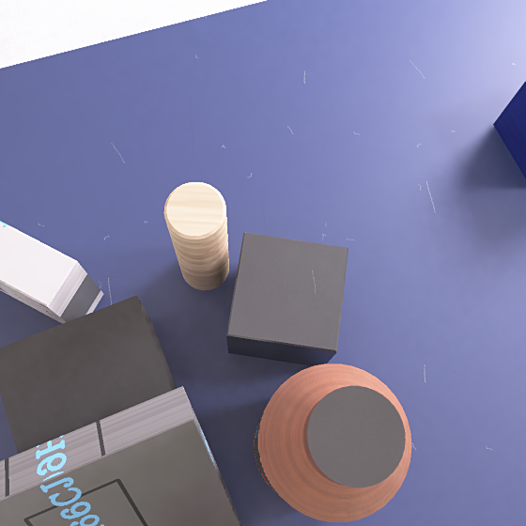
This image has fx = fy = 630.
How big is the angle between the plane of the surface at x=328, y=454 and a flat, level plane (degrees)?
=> 0 deg.
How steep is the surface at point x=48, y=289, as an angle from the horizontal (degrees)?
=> 0 deg.
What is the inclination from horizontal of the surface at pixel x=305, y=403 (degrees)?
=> 62 deg.
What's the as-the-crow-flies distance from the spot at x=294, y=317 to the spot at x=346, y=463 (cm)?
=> 11cm.
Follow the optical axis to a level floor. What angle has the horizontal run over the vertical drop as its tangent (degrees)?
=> 17 deg.
